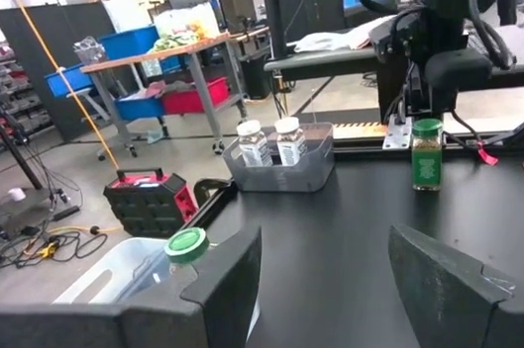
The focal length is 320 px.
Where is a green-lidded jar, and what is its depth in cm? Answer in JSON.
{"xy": [427, 131], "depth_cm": 46.7}
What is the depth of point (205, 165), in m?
3.007
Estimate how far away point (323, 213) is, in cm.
52.0
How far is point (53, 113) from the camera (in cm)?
451.0
